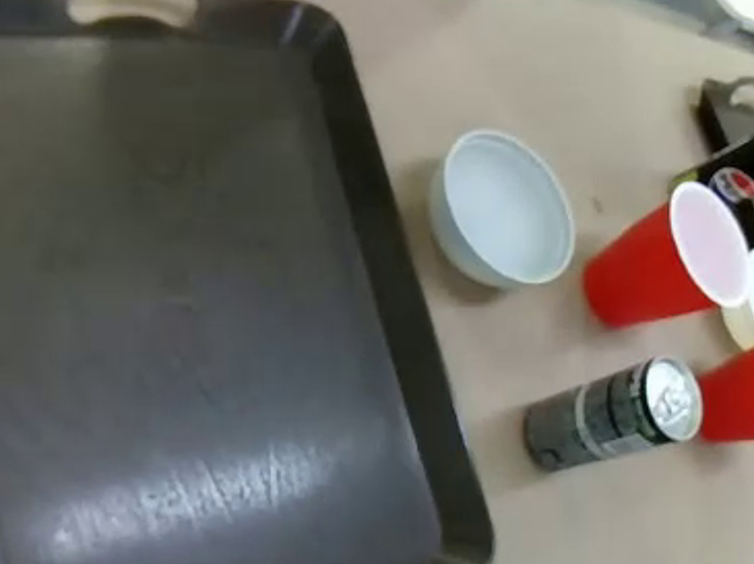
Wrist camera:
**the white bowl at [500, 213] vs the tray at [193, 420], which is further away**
white bowl

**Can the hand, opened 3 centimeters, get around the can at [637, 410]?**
no

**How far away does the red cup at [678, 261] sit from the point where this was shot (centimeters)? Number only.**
55.1

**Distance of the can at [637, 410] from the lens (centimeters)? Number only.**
46.6

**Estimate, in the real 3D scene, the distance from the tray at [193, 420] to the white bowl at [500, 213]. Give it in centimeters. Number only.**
28.8

